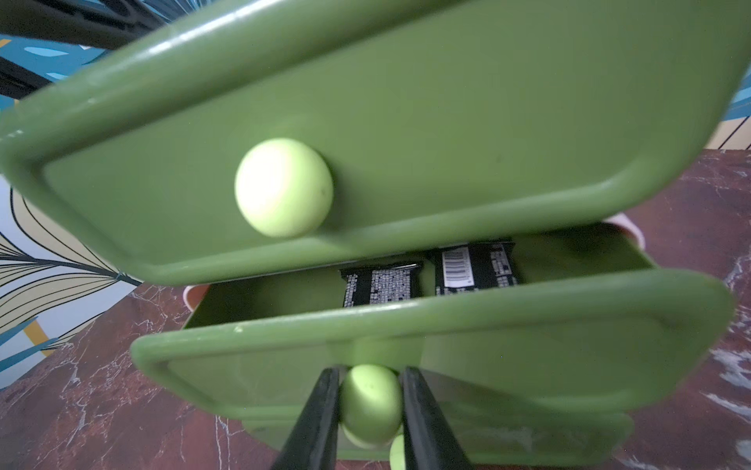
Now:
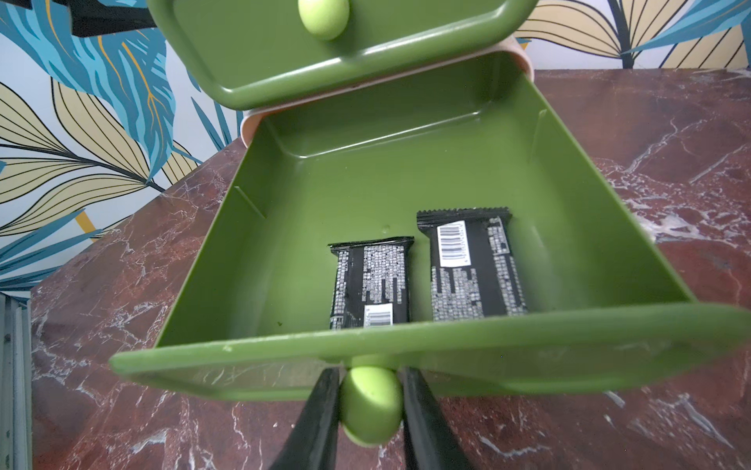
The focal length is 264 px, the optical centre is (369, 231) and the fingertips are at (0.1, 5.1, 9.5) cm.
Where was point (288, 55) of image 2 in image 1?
[238, 235]
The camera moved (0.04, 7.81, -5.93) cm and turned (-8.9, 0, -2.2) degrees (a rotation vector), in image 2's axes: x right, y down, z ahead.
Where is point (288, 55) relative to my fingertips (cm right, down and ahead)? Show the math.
In image 1: (238, 235)
Lens distortion: small, but non-square pixels can throw off triangulation
Depth by eye ~ 15.1 cm
Right of the camera ~ -4.6 cm
Down from the camera ~ -9.4 cm
Offset = (right, down, depth) - fingertips = (-4.6, -9.4, 15.1) - (0.1, 5.1, 9.5) = (-4.7, -14.5, 5.6) cm
Between the fingers? no
